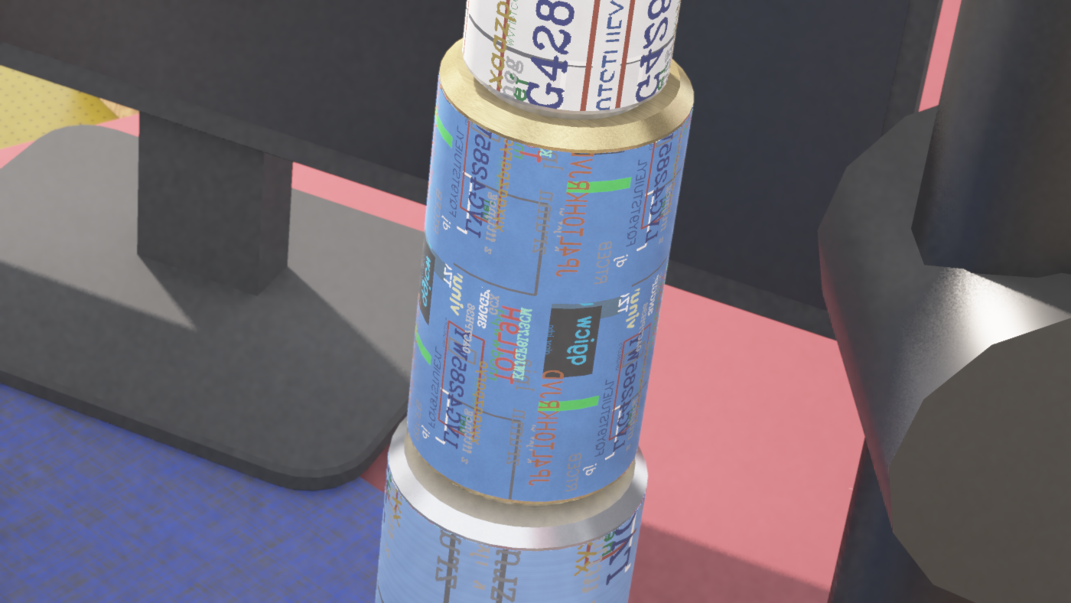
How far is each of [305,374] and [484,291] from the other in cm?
31.4

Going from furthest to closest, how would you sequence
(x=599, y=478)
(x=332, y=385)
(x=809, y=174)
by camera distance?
1. (x=332, y=385)
2. (x=809, y=174)
3. (x=599, y=478)

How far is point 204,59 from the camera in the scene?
927 mm

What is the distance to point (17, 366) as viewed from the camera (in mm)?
936

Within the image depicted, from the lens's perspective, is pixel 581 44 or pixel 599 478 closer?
pixel 581 44

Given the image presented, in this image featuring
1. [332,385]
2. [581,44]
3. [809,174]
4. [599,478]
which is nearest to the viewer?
[581,44]

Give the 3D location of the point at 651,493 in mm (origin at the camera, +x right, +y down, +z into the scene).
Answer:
(43, 72, 931)

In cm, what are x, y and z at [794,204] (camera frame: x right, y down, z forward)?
(8.9, -3.3, 85.4)

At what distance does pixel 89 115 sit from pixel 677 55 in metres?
2.085

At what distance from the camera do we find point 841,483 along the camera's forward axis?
948 millimetres

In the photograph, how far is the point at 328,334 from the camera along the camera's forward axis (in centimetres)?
97.3

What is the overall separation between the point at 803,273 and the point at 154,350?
25.5cm

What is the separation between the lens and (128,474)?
0.907 meters

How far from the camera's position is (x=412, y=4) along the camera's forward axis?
0.877 metres

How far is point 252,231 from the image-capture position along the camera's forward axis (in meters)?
0.973

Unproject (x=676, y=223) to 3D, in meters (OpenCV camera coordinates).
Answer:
(0.050, -0.027, 0.878)

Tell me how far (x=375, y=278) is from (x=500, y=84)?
397 mm

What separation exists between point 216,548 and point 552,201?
30.0 cm

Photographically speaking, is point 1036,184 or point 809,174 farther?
point 809,174

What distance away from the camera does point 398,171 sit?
917mm

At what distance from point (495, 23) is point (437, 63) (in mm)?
276

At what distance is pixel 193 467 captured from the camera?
0.914 m

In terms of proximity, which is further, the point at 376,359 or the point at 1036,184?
the point at 376,359
